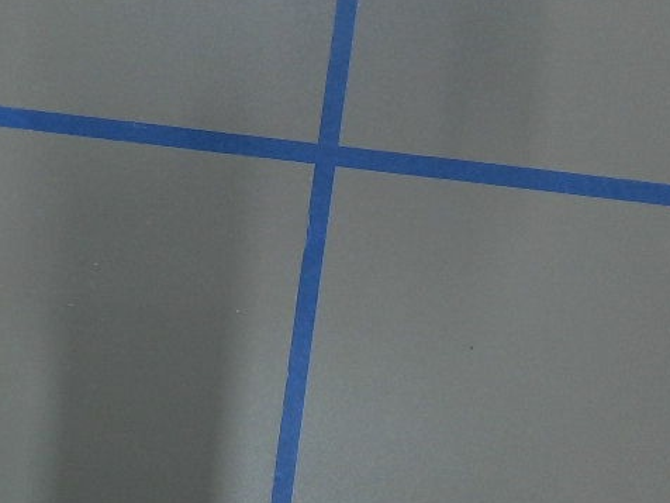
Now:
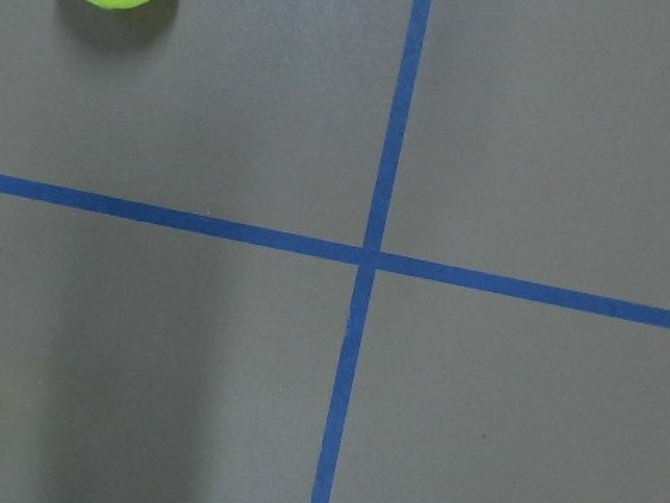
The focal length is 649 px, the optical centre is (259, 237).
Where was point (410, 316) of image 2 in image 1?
[378, 217]
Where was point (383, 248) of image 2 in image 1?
[342, 142]
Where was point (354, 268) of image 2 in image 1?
[310, 167]
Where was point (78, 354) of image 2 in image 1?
[13, 287]
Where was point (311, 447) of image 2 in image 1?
[277, 372]
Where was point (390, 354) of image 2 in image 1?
[358, 262]
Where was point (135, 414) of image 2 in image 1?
[81, 349]
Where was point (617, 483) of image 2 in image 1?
[631, 392]
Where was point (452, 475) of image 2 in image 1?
[438, 393]
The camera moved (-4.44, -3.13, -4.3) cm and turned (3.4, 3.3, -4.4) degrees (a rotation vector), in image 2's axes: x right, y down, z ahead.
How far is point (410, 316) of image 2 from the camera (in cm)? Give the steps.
Match in image 1: (378, 217)
Lens distortion: small
Without the rotation = (378, 217) rotated by (-3.4, -3.3, 4.4) degrees = (339, 263)
Parallax in x = 339 - 410 = -71 px
Pixels from centre = 339 - 259 = 80 px
Depth = (focal length * move right - pixels from centre * move ahead) / parallax = (649 * (-4.44) - 80 * (-4.3)) / (-71) = (-2881.56 - (-344)) / (-71) = -2537.56 / (-71) = 35.7 cm
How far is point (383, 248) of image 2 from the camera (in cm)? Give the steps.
Match in image 1: (342, 142)
Lens distortion: small
Without the rotation = (342, 142) rotated by (-3.4, -3.3, 4.4) degrees = (309, 187)
Parallax in x = 309 - 383 = -74 px
Pixels from centre = 309 - 259 = 50 px
Depth = (focal length * move right - pixels from centre * move ahead) / parallax = (649 * (-4.44) - 50 * (-4.3)) / (-74) = (-2881.56 - (-215)) / (-74) = -2666.56 / (-74) = 36.0 cm
